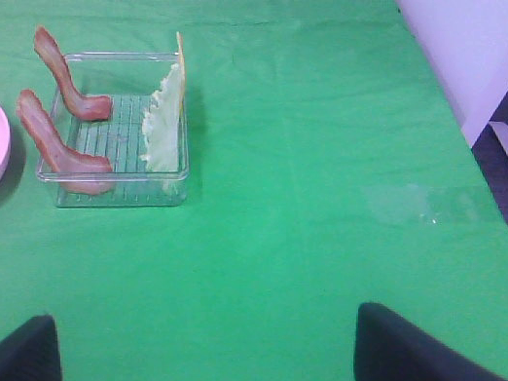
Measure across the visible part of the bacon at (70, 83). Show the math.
Physical size ≈ 10.3 cm
Endpoints: (34, 44), (103, 119)
Size in pixels = √((103 - 34)² + (119 - 44)²) = 102 px
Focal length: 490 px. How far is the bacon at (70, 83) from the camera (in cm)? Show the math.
Depth = focal length · physical size / size in pixels = 490 · 10.3 / 102 = 49.5 cm
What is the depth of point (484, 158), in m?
0.633
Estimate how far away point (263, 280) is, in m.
0.415
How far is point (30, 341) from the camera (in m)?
0.101
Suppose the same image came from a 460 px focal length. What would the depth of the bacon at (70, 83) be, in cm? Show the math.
Depth = focal length · physical size / size in pixels = 460 · 10.3 / 102 = 46.5 cm
